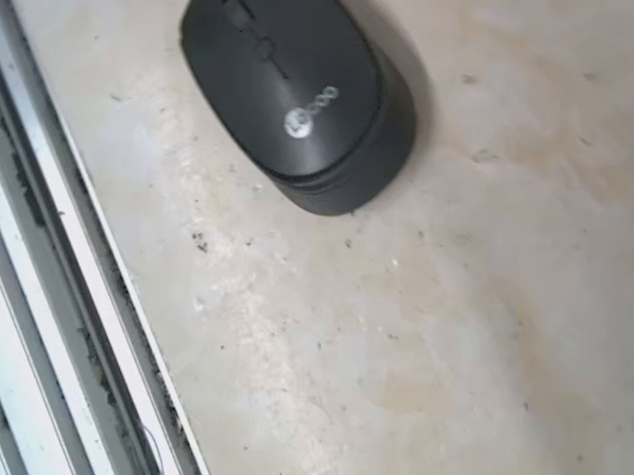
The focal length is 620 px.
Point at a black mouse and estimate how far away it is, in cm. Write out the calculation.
Position in the image: (297, 78)
Opposite edges: (229, 134), (362, 27)
Span in pixels = sqrt((362 - 229)^2 + (134 - 27)^2) = 171 px
Physical span ≈ 5.5 cm
Depth = focal length * physical span / span in pixels = 620 * 5.5 / 171 = 19.9 cm
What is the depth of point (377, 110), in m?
0.199
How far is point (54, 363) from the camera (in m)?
0.254
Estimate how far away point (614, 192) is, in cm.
20.8
